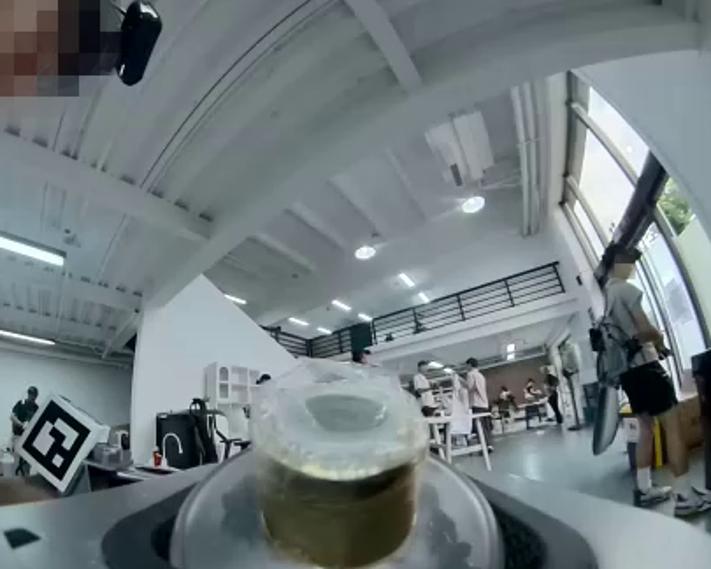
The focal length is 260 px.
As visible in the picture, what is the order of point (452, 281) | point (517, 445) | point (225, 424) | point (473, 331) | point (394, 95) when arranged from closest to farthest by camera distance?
point (394, 95)
point (225, 424)
point (517, 445)
point (473, 331)
point (452, 281)

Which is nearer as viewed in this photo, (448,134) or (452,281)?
(448,134)

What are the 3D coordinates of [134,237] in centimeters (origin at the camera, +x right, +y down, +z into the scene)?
(-214.8, -55.4, 216.4)

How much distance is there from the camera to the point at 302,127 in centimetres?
167.4

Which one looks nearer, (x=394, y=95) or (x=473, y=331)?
(x=394, y=95)

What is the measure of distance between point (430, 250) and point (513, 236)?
2261mm

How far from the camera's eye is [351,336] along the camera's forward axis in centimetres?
824.3

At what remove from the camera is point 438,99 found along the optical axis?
4.390ft

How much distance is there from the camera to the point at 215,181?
74.87 inches

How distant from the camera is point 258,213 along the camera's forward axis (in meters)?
1.928

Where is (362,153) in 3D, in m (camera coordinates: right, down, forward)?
(0.049, -0.807, 1.610)

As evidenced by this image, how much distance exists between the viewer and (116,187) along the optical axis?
1.563 m

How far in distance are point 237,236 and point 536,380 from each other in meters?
8.415

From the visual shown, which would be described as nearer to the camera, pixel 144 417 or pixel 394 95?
pixel 394 95

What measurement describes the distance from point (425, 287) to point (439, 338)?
66.00 inches

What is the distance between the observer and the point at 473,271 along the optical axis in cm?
704.0

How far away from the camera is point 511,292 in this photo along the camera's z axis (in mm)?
6138

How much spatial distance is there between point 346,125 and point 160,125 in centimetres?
118.3

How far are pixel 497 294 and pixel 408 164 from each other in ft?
12.454

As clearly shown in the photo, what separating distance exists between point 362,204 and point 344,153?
16.745 ft

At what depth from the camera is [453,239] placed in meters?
7.176

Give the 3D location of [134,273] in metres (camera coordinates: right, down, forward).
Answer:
(-2.635, -0.249, 2.633)

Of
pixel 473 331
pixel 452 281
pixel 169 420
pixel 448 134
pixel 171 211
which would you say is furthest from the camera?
pixel 452 281
